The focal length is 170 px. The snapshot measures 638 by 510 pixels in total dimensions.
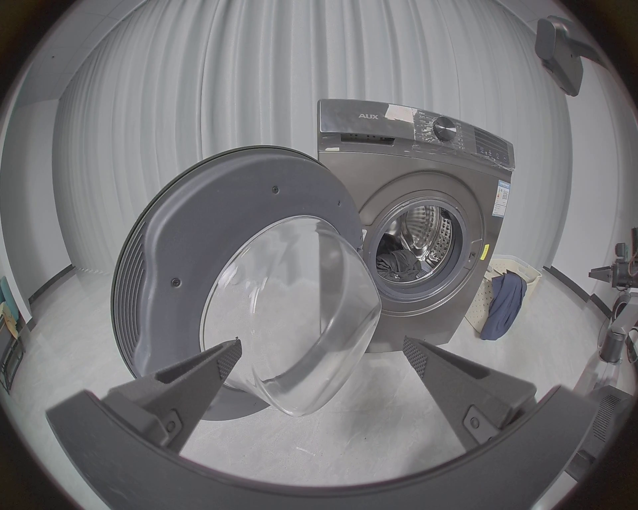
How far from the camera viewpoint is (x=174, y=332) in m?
0.117

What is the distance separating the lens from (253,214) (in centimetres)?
16.0

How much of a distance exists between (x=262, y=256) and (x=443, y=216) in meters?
0.550

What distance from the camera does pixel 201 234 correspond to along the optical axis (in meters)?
0.124

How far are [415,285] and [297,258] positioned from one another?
515mm

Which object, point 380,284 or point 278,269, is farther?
point 380,284

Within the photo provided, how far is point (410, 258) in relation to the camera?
67.4 cm

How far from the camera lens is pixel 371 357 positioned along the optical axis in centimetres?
63.1

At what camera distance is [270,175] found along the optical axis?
0.161m

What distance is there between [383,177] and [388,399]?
0.702 metres

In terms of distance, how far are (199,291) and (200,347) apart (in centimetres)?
6.3

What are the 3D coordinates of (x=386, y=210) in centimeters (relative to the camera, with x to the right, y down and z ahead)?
(16.8, -11.1, 40.6)

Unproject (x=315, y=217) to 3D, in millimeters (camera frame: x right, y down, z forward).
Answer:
(-4, -52, 238)

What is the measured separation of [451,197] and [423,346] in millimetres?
468

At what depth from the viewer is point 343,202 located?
0.281 meters

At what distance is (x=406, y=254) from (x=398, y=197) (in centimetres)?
37.7

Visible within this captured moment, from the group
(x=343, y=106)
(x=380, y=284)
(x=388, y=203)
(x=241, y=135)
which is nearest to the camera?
(x=343, y=106)

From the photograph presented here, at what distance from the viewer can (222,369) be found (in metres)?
0.075

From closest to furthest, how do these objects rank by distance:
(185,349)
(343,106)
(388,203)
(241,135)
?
(185,349) → (343,106) → (388,203) → (241,135)

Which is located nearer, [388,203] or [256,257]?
[256,257]

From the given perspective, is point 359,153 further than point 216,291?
Yes

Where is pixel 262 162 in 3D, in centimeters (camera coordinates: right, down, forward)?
(-5.5, -8.9, 15.0)

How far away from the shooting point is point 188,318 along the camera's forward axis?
0.416 ft
